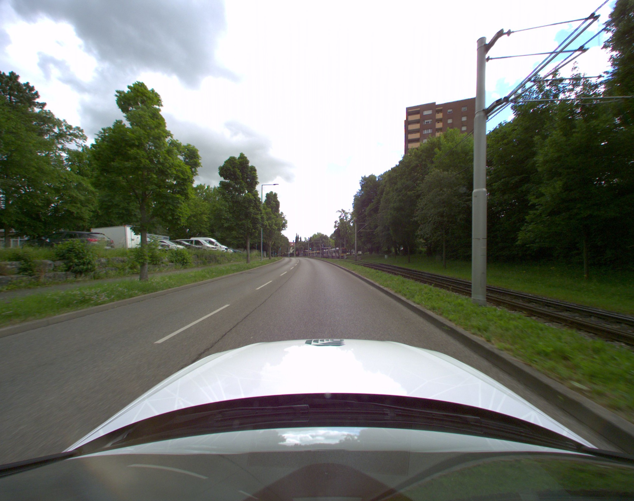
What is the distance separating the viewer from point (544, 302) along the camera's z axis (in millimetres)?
7887

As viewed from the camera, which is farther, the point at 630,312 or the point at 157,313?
the point at 630,312

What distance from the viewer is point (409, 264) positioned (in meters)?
30.0

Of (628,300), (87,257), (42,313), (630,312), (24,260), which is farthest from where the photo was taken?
(87,257)

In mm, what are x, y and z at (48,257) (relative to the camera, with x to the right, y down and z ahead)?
(-11841, 382, 10272)

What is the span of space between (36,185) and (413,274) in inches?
1255

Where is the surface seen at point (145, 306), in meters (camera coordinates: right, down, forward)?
(-5.17, 1.66, 6.96)

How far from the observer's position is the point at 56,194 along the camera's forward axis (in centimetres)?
2331

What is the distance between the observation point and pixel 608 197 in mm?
11691

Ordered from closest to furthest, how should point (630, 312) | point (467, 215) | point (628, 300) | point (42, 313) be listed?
1. point (42, 313)
2. point (630, 312)
3. point (628, 300)
4. point (467, 215)

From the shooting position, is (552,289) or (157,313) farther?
(552,289)

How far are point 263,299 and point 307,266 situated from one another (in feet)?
54.4

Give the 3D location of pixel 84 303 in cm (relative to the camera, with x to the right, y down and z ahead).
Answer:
(-659, 149, 660)

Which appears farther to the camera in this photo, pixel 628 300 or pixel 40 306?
pixel 628 300

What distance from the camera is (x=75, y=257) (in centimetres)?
1080

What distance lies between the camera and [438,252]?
3244 cm

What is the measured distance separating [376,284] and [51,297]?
10073mm

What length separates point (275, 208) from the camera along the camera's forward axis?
38.0 meters

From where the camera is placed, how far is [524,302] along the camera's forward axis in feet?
24.4

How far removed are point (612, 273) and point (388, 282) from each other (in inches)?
571

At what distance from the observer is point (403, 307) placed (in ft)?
20.0

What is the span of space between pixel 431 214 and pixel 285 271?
15.8m

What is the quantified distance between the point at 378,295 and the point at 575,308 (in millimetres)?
5694
